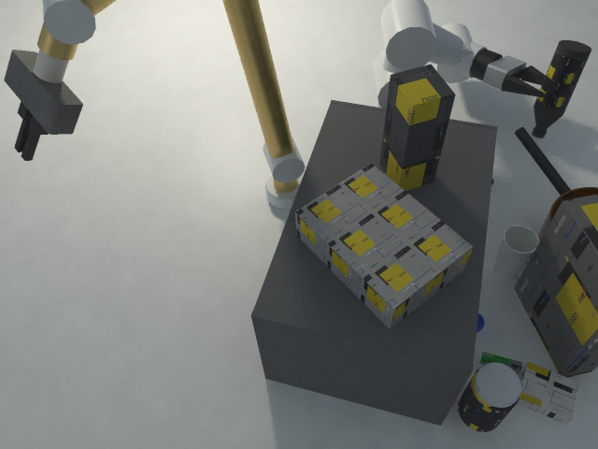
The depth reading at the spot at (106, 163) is 132.3cm.
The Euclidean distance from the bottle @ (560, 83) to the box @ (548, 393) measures 65.6cm.
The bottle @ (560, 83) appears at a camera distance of 117.5cm.
